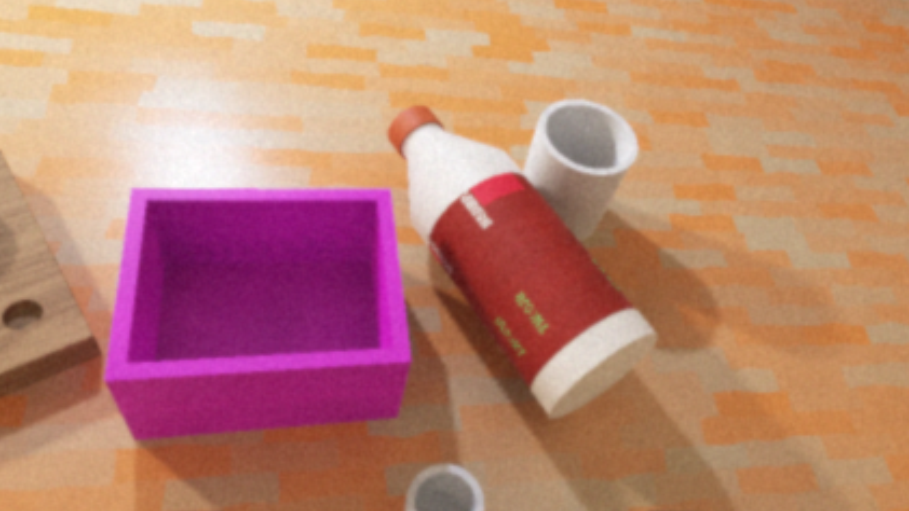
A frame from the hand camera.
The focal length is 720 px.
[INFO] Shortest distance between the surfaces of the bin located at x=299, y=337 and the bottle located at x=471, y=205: 0.015 m
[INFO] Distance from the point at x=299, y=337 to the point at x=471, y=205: 0.106 m
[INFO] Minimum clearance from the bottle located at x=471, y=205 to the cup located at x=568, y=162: 0.008 m
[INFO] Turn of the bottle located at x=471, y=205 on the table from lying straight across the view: 57°
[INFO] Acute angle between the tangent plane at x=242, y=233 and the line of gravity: 0°
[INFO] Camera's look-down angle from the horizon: 53°
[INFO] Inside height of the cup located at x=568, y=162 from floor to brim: 0.060 m
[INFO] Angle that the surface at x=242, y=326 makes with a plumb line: 90°
